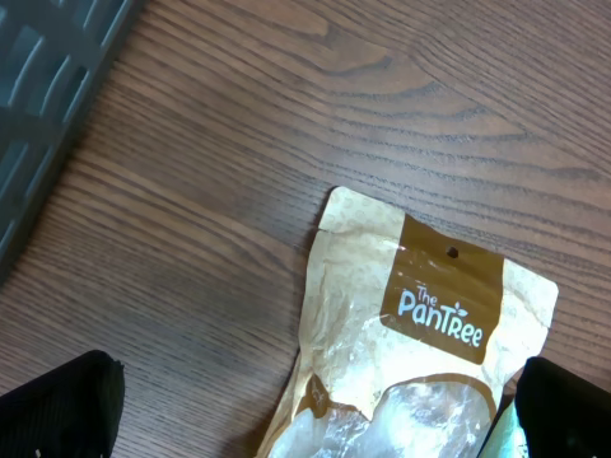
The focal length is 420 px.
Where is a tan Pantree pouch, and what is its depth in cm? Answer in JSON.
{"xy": [428, 312], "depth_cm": 21.4}
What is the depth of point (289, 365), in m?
0.24
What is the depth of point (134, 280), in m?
0.23
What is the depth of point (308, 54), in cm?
22.8
